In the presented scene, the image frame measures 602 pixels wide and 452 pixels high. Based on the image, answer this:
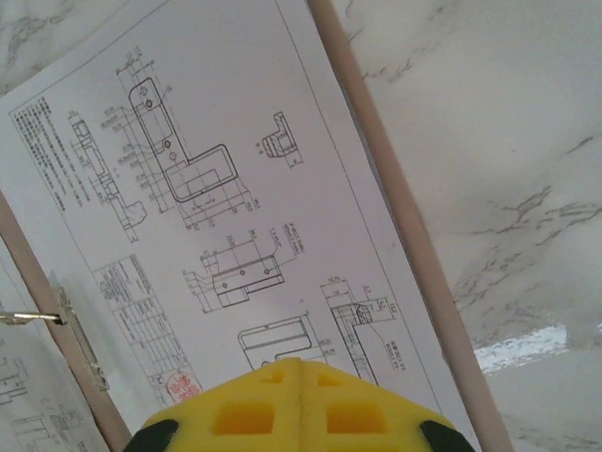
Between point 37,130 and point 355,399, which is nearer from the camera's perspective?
point 355,399

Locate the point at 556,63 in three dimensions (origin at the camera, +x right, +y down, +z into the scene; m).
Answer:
(0.090, -0.057, 0.137)

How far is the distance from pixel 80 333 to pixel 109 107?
0.161 meters

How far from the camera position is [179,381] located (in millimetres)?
247

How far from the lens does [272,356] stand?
0.704ft

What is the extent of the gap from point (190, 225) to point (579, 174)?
178 mm

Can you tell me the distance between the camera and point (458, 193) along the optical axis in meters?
0.160

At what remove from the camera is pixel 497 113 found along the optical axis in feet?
0.485

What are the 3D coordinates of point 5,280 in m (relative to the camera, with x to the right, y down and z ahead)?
(-0.221, 0.041, 0.289)

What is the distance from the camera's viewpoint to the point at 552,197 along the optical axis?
148 mm

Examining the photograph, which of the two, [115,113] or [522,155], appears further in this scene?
[115,113]

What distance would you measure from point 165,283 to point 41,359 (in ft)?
0.512

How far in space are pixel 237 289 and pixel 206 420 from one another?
14.8 cm

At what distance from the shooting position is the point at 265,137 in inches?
7.25

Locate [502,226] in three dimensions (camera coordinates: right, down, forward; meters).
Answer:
(0.081, 0.000, 0.157)

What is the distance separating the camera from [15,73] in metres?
0.233

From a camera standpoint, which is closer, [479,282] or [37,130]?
[479,282]

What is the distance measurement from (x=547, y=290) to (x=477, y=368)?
0.047 metres

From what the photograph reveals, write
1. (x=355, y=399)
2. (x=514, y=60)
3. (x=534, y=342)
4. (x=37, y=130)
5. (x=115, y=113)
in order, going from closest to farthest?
(x=355, y=399) < (x=514, y=60) < (x=534, y=342) < (x=115, y=113) < (x=37, y=130)

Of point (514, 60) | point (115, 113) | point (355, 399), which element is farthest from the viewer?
point (115, 113)

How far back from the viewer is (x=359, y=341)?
193mm

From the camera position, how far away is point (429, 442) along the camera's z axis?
5.8 cm

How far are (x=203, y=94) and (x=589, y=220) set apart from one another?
0.173m
